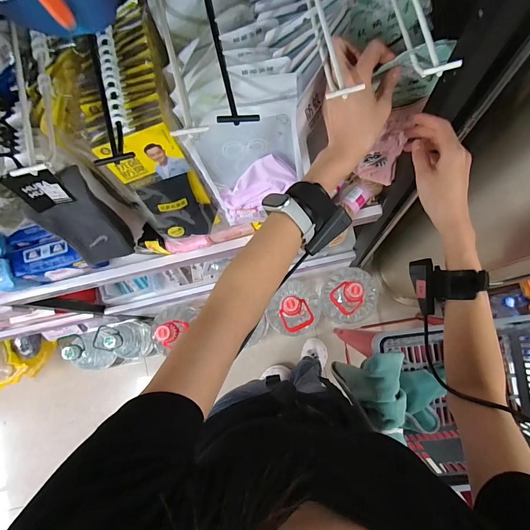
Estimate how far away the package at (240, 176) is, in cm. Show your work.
Edge pixels: (200, 174), (296, 137)
Real size ≈ 15.6 cm
Apparent size = sqrt((296 - 200)^2 + (174 - 137)^2) = 103 px
Focal length ≈ 320 px
Depth = focal length * real size / apparent size = 320 * 15.6 / 103 = 48.5 cm
